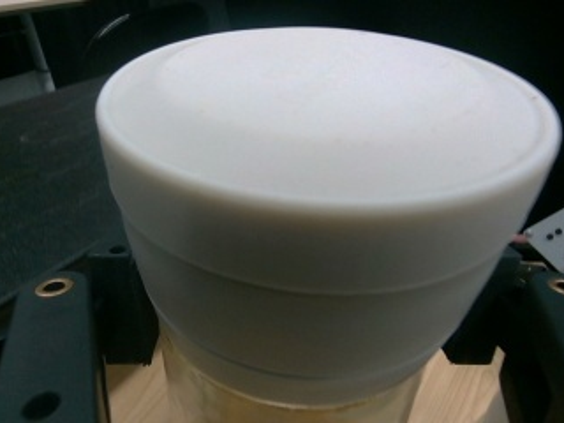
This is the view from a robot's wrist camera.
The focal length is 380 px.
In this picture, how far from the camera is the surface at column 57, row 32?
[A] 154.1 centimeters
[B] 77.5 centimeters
A
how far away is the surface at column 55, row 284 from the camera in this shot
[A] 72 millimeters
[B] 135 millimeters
A
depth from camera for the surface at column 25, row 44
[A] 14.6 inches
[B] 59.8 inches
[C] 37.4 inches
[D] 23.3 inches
B
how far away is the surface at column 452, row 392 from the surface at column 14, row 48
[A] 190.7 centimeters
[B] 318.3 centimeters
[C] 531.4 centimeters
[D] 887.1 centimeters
A
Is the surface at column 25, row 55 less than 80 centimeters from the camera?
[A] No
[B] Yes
A
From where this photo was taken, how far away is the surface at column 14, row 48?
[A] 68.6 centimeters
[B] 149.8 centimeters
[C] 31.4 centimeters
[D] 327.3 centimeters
B
